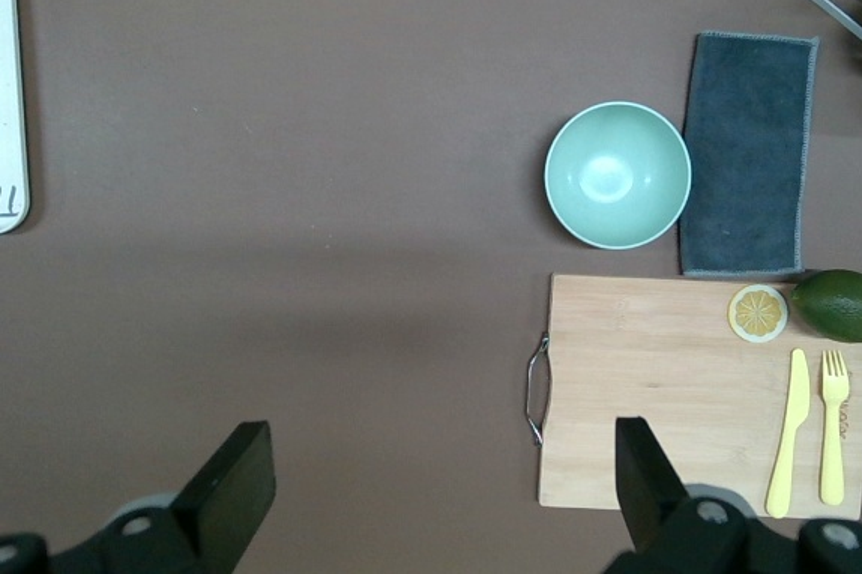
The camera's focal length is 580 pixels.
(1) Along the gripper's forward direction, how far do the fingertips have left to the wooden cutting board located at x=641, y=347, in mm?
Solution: 399 mm.
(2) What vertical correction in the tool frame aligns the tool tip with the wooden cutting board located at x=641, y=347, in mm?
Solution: Down 118 mm.
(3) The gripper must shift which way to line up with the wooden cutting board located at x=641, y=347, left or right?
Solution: right
